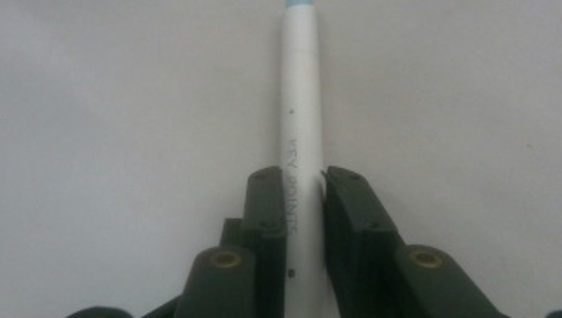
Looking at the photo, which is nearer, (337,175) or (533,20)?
(337,175)

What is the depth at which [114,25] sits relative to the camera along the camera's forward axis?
0.15 m

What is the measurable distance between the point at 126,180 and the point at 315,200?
6.3 centimetres

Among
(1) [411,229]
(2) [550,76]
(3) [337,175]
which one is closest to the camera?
(3) [337,175]

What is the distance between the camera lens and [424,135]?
0.13 m

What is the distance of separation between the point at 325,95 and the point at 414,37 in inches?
1.77

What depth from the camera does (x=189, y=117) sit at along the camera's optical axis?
0.13 meters

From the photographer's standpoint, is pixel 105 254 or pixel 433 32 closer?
pixel 105 254

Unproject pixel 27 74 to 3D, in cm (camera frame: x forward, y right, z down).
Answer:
(13.5, -9.2, -3.1)

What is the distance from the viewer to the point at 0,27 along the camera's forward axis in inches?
5.68

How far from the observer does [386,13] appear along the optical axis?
150 mm

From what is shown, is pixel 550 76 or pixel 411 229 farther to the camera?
pixel 550 76

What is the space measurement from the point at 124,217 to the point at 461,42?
13.3cm

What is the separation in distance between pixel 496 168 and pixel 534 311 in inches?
1.67

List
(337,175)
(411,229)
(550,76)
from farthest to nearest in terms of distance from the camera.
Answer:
(550,76) > (411,229) > (337,175)

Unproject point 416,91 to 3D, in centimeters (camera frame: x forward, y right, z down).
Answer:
(13.3, 4.7, -2.3)

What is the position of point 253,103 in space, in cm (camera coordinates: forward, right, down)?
(13.1, -0.9, -1.9)

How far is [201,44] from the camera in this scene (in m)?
0.14

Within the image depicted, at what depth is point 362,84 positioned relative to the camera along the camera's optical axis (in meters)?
0.14

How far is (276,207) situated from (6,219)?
0.294ft

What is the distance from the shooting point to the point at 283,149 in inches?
3.98

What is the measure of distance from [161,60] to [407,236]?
10.3 centimetres

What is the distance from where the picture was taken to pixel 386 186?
0.12m
